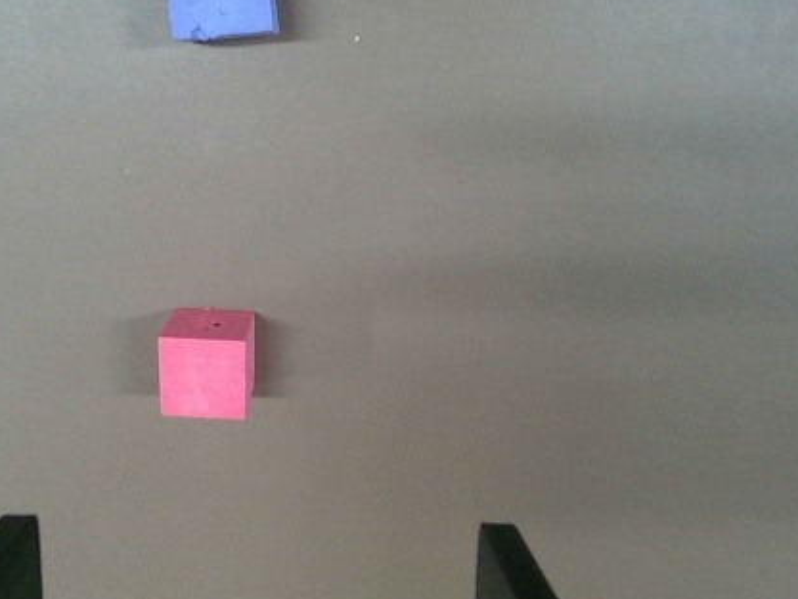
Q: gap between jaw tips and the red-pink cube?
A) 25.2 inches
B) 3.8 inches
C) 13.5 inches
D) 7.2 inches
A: C
